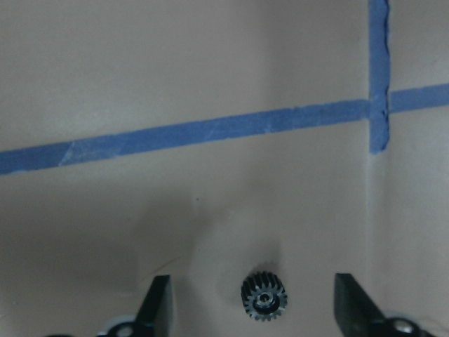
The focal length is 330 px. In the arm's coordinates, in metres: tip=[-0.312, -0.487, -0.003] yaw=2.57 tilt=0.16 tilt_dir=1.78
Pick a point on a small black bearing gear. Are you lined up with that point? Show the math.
Small black bearing gear: pixel (264, 297)
Spot straight below the gripper: (251, 286)
Offset right in the image ≈ 0.006 m
Offset up in the image ≈ -0.008 m
Image right, in the arm's axes = (cos(yaw), sin(yaw)) = (cos(2.57), sin(2.57)) = (-0.841, 0.541)
Image up, in the arm's axes = (-sin(yaw), cos(yaw)) = (-0.541, -0.841)
Move = offset right × image right + offset up × image up = 0.006 × (-0.841, 0.541) + (-0.008) × (-0.541, -0.841) = (-0.001, 0.010) m
Target = tip + move = (-0.312, -0.487) + (-0.001, 0.010) = (-0.313, -0.477) m
Length of the move = √((-0.001)² + 0.010²) = 0.010 m
Lined up (within 0.02 m)? 0.010 < 0.02, so yes
